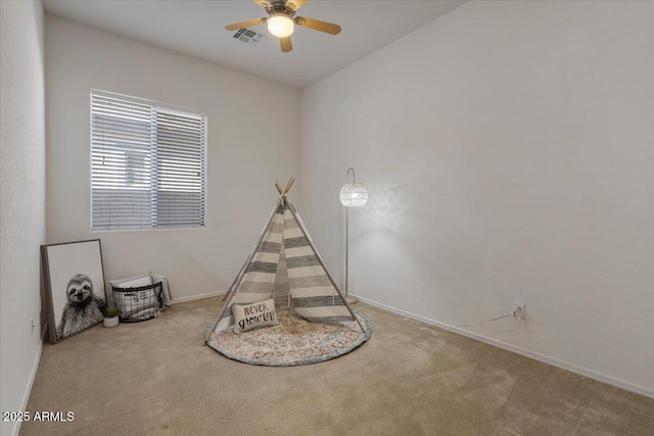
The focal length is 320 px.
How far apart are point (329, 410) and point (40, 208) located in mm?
2719

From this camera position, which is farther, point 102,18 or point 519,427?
point 102,18

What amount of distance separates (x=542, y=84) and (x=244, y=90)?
3.30 m

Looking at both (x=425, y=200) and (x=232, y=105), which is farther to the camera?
(x=232, y=105)

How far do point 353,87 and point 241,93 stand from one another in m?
1.45

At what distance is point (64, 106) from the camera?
9.93ft

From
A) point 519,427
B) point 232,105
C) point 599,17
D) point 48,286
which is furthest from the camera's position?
point 232,105

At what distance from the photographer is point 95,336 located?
8.97 feet

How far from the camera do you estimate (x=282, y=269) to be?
3.17 metres

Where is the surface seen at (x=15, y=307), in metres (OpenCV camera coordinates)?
(-1.57, 0.45, 1.62)

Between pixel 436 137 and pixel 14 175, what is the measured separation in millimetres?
3012

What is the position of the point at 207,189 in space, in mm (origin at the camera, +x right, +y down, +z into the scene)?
(-1456, -350, 3936)

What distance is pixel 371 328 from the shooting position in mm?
2951

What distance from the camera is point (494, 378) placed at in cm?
210

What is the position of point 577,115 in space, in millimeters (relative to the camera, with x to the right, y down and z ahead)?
(1692, -689, 2170)

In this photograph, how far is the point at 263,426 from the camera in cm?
163

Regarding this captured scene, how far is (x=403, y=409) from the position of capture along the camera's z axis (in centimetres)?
176

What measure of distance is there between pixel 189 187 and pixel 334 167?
1.80 meters

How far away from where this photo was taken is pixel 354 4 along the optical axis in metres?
2.78

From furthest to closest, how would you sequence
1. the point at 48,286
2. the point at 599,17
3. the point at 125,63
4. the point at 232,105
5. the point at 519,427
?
the point at 232,105, the point at 125,63, the point at 48,286, the point at 599,17, the point at 519,427

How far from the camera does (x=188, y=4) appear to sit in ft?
9.12

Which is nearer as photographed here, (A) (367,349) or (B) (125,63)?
(A) (367,349)

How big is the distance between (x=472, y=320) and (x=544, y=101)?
5.90ft
